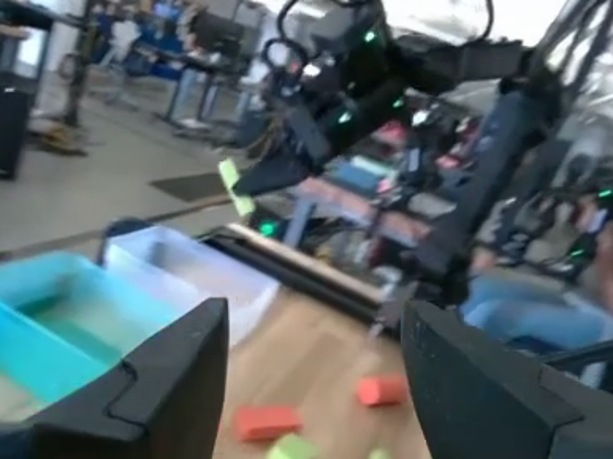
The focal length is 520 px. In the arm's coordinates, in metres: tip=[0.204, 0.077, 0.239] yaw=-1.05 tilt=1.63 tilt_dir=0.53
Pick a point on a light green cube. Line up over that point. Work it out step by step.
Light green cube: at (293, 451)
Going straight down, the gripper lands: below the picture
Error right in the picture ≈ 0.080 m
Error up in the picture ≈ 0.255 m
Picture right, in the arm's axes = (cos(yaw), sin(yaw)) = (cos(-1.05), sin(-1.05)) = (0.498, -0.867)
Picture up, in the arm's axes = (-sin(yaw), cos(yaw)) = (0.867, 0.498)
Move = error right × picture right + error up × picture up = 0.080 × (0.498, -0.867) + 0.255 × (0.867, 0.498) = (0.261, 0.058) m
New position = tip + move = (0.204, 0.077) + (0.261, 0.058) = (0.465, 0.135) m
Length of the move = √(0.261² + 0.058²) = 0.267 m
Lined up already (within 0.02 m)? 0.267 ≥ 0.02, so no
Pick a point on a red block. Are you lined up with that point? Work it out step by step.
Red block: at (265, 423)
Going straight down, the gripper lands: below the picture
Error right in the picture ≈ 0.059 m
Error up in the picture ≈ 0.300 m
Picture right, in the arm's axes = (cos(yaw), sin(yaw)) = (cos(-1.05), sin(-1.05)) = (0.498, -0.867)
Picture up, in the arm's axes = (-sin(yaw), cos(yaw)) = (0.867, 0.498)
Move = error right × picture right + error up × picture up = 0.059 × (0.498, -0.867) + 0.300 × (0.867, 0.498) = (0.289, 0.098) m
New position = tip + move = (0.204, 0.077) + (0.289, 0.098) = (0.493, 0.175) m
Length of the move = √(0.289² + 0.098²) = 0.305 m
Lined up (within 0.02 m)? 0.305 ≥ 0.02, so no
